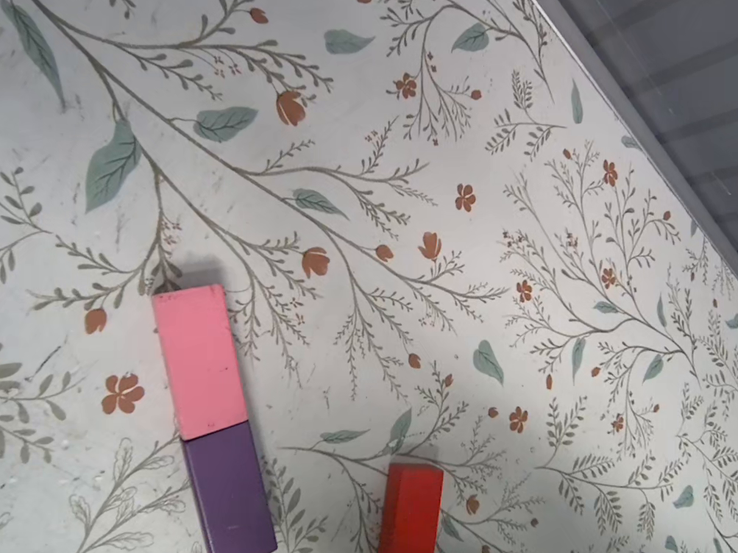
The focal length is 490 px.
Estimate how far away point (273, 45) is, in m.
0.25
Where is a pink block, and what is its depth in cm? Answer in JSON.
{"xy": [198, 362], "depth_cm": 21.4}
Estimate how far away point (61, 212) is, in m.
0.20
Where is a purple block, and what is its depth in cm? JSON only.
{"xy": [229, 500], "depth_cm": 21.9}
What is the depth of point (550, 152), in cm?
34.8
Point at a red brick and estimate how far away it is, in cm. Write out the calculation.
Location: (407, 526)
Edge pixels: (381, 523), (438, 531)
Size in pixels = √((438 − 381)² + (531 − 523)²) = 58 px
Real size ≈ 3.3 cm
Depth = focal length × real size / size in pixels = 490 × 3.3 / 58 = 27.9 cm
